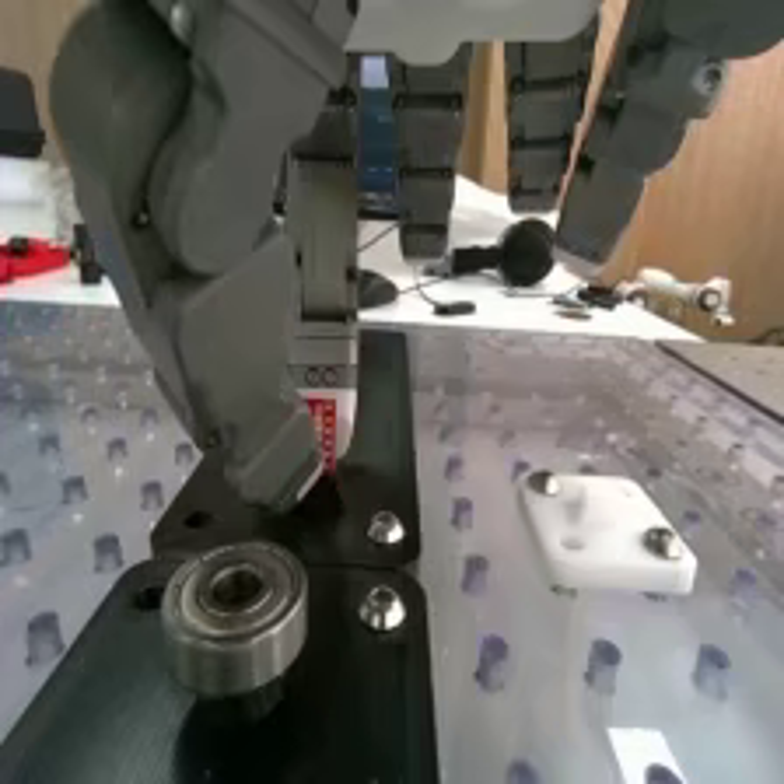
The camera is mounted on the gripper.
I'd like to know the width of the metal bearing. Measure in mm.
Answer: 23 millimetres
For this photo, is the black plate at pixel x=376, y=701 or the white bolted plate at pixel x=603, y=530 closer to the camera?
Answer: The black plate
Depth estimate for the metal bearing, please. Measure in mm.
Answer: 77 millimetres
